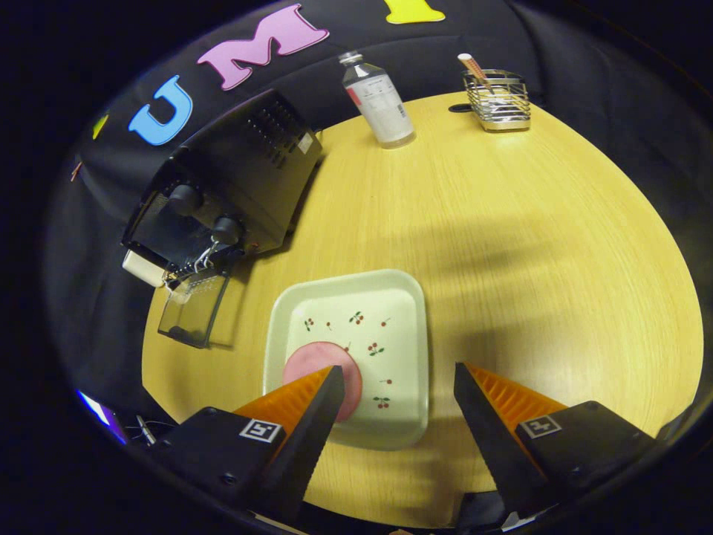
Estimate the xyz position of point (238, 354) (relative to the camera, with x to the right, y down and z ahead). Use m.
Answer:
(-0.157, 0.122, 0.268)

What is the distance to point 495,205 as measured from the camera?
7.52 inches

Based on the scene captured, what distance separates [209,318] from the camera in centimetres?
33.7

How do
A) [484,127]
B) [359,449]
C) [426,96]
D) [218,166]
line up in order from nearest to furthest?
[359,449] → [218,166] → [484,127] → [426,96]

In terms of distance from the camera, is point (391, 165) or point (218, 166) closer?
point (218, 166)

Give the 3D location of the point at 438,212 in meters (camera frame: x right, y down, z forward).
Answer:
(0.078, -0.062, 0.221)

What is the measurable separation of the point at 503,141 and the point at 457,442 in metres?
0.370

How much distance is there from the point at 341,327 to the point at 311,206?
218 mm

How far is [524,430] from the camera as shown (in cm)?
5.0

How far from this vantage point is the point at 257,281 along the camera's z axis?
0.318 meters

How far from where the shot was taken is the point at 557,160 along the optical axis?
17.6 cm

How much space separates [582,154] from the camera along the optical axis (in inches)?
6.26

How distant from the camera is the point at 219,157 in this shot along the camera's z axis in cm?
19.6

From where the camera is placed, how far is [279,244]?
29.1 cm

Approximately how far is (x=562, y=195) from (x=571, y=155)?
0.302ft

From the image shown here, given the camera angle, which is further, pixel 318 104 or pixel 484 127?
pixel 318 104

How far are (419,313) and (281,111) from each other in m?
0.366
